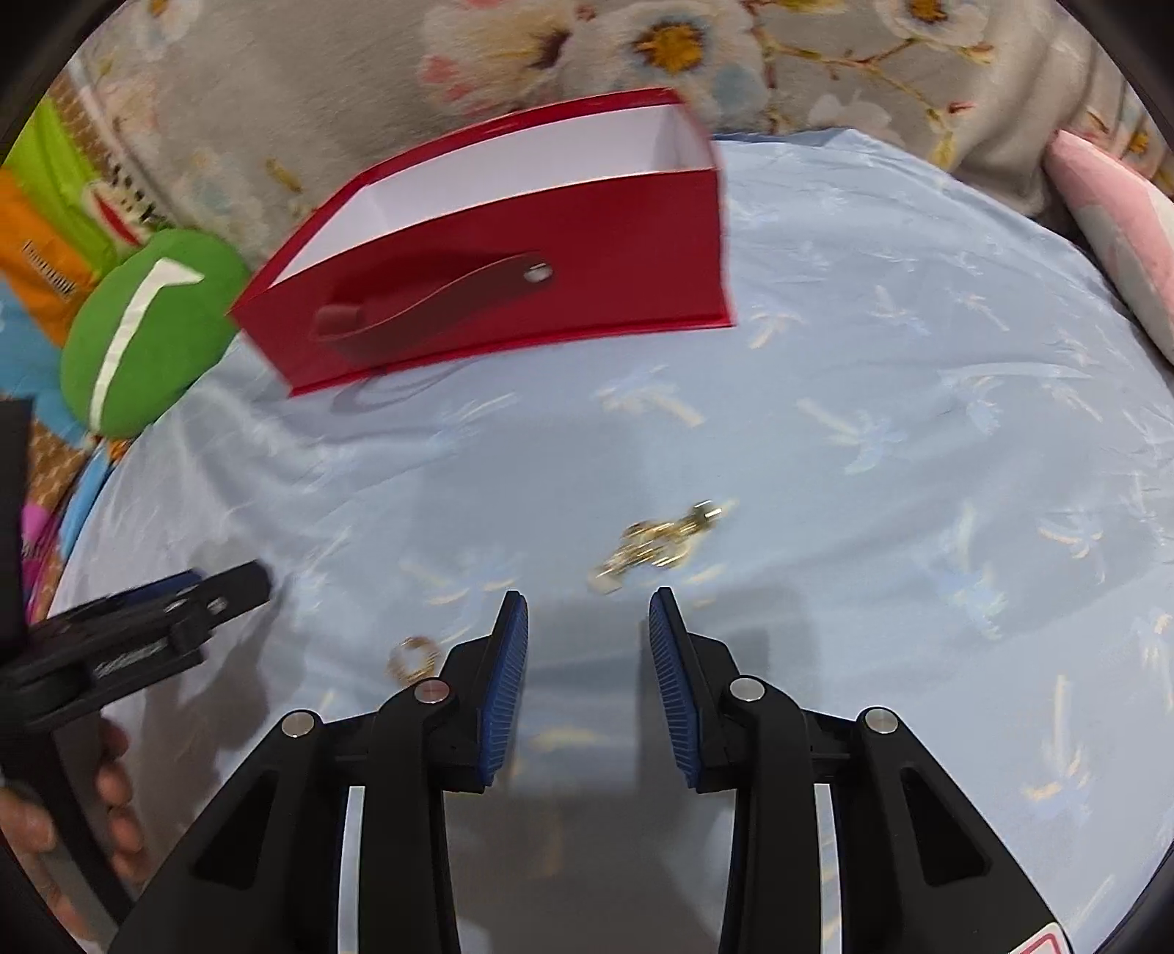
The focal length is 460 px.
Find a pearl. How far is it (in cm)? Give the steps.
Location: (656, 547)
Endpoints: (600, 566), (716, 522)
Apparent size = sqrt((716 - 600)**2 + (566 - 522)**2) = 124 px
Real size ~ 4.3 cm
Distance = focal length * real size / apparent size = 460 * 4.3 / 124 = 16.0 cm
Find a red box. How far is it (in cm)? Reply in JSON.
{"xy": [513, 271], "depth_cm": 21.0}
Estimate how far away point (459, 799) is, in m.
0.111
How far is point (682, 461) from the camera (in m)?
0.177
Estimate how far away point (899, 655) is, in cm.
11.0
